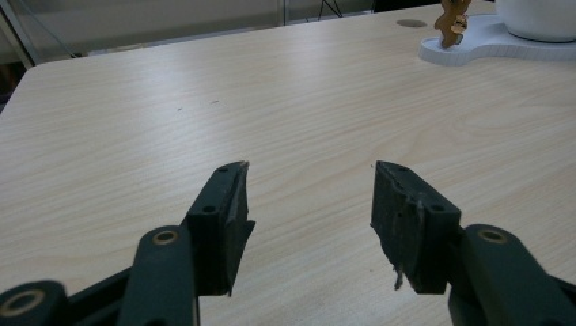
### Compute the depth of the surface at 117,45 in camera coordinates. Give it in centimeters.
Close to 134.2 centimeters.

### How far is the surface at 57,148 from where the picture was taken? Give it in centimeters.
It's about 22.4 centimeters away.

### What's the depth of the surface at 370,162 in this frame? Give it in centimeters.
It's about 21.4 centimeters away.

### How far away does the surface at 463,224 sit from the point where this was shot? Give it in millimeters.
171 millimeters from the camera.

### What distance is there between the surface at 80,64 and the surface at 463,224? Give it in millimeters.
approx 421 millimeters

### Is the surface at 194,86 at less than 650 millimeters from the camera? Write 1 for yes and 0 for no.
1

